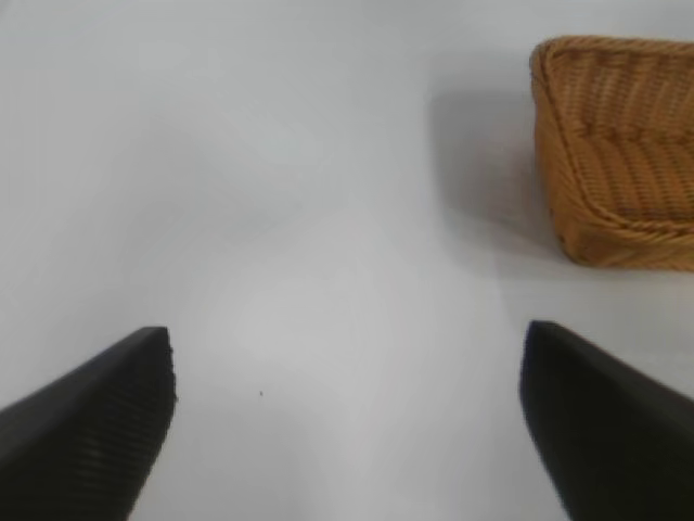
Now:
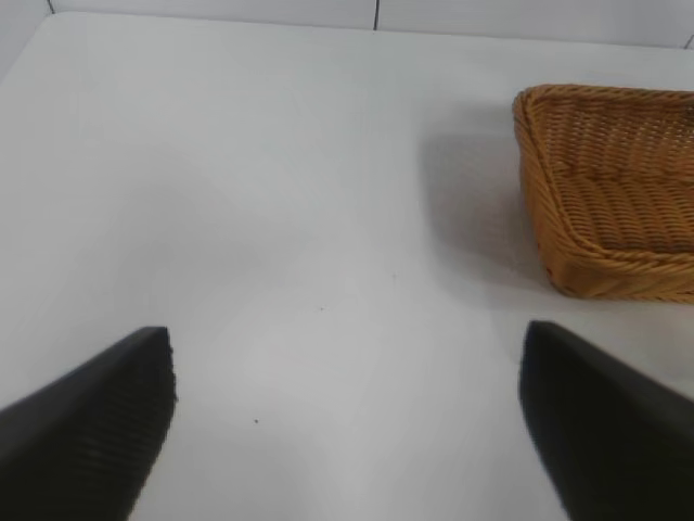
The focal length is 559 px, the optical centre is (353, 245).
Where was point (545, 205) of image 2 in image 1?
[561, 171]
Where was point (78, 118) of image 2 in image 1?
[70, 75]
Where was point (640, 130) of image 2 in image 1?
[664, 86]
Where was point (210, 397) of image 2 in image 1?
[212, 369]
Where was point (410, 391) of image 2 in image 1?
[415, 363]
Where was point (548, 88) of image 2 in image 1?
[568, 40]
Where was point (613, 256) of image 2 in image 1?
[631, 226]
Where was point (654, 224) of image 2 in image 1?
[674, 188]
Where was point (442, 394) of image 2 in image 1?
[448, 366]
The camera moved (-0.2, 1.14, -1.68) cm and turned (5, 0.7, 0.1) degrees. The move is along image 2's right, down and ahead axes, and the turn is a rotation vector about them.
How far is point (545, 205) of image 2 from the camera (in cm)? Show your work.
In image 1: (561, 171)
Lens distortion: small
Without the rotation = (561, 171) rotated by (-5, -0.7, -0.1) degrees = (552, 220)
Parallax in y = 220 − 205 = 15 px
Pixels from centre = 220 − 245 = -25 px
Depth = (focal length × move down − pixels from centre × move ahead) / parallax = (559 × 1.14 − (-25) × (-1.68)) / 15 = (637.26 − 42) / 15 = 595.26 / 15 = 39.7 cm
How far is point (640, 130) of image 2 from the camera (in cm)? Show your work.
In image 1: (664, 86)
Lens distortion: small
Without the rotation = (664, 86) rotated by (-5, -0.7, -0.1) degrees = (649, 138)
Parallax in x = 649 − 640 = 9 px, too small to triangulate
Depth ≈ 50.4 cm
